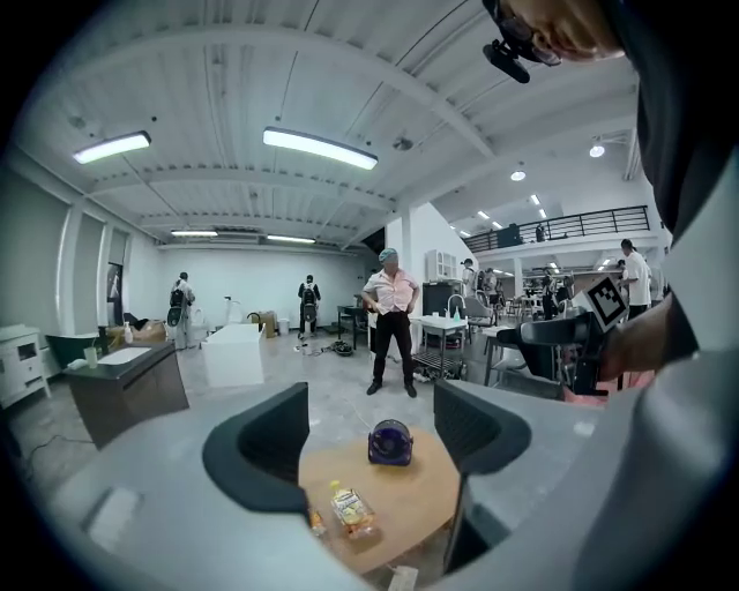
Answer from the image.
How long would a straight line from the table at pixel column 443, row 323 to point column 254, row 307 be? No need to be exact. Spell it out. Seventeen feet.
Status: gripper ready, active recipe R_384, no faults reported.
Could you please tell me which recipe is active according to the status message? Recipe R_384
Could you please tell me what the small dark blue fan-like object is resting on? It is resting on the tan tabletop.
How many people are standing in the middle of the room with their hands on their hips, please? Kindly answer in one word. One
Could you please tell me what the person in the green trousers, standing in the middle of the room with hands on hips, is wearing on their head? The person's trousers are actually black, and they are wearing a light bluish cap-like head covering.
